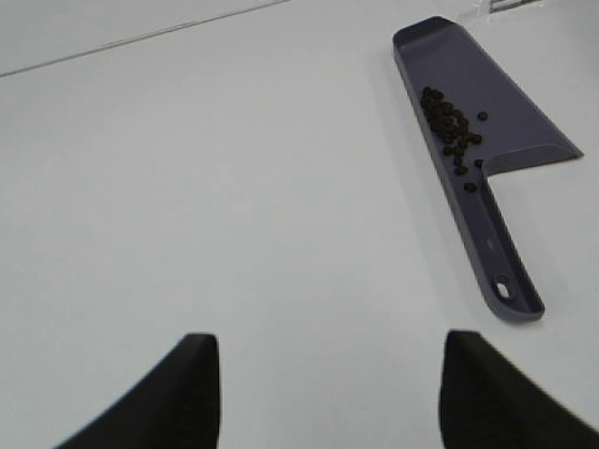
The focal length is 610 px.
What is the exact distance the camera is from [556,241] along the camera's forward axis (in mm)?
442

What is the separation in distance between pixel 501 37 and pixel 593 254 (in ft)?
0.915

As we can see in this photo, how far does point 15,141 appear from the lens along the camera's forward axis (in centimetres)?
61.1

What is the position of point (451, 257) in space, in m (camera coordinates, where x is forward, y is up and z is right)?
(0.446, -0.025, 0.112)

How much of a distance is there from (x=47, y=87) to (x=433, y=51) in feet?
1.334

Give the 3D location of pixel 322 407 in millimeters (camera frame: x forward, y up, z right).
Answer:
(387, -115, 15)

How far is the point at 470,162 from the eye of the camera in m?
0.503

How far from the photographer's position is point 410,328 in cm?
41.4

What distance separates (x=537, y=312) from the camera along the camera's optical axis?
388mm

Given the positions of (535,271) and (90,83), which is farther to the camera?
(90,83)

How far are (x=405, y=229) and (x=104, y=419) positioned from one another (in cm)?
40.0

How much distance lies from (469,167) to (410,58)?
16.3 centimetres

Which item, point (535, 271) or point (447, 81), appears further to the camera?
point (447, 81)

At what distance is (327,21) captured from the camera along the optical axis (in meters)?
0.677

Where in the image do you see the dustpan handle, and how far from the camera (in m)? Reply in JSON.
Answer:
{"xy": [504, 272], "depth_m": 0.422}

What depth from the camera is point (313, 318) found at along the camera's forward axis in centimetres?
43.0

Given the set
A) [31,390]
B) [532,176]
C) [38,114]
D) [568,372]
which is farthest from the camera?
[38,114]

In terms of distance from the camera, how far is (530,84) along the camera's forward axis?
0.560 metres
